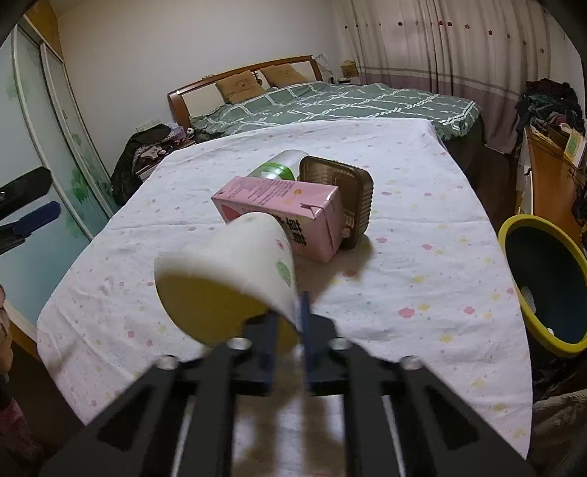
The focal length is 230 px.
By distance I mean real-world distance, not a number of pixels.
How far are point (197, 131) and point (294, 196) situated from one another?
2127 mm

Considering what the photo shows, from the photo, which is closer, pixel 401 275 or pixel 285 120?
pixel 401 275

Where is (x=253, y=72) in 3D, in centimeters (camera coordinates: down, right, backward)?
(-189.3, -44.2, -211.9)

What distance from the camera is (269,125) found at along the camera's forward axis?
129.0 cm

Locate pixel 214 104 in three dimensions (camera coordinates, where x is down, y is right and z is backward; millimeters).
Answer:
(-1402, -818, -2044)

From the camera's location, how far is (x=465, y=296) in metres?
0.136

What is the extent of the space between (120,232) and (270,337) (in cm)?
38.7

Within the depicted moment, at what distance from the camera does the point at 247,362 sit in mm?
70

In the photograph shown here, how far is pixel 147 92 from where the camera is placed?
1621mm

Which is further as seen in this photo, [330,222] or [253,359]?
[330,222]

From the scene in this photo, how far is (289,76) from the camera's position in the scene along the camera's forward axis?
222.9 centimetres

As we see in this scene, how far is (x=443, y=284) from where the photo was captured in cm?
14.9

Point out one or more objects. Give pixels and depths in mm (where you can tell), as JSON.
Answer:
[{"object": "green-banded bottle", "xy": [280, 165], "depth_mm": 242}, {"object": "brown tin", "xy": [338, 199], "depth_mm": 172}, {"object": "pink carton", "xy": [286, 218], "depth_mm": 172}, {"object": "table", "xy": [421, 229], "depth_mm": 196}, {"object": "yellow-rimmed bin", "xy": [546, 286]}, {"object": "paper cup", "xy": [233, 274], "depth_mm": 93}]

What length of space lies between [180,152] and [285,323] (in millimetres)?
585

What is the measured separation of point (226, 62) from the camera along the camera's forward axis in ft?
6.398

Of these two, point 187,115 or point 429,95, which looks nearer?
point 429,95

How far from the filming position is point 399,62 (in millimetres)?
2140

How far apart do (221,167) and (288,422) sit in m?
0.415
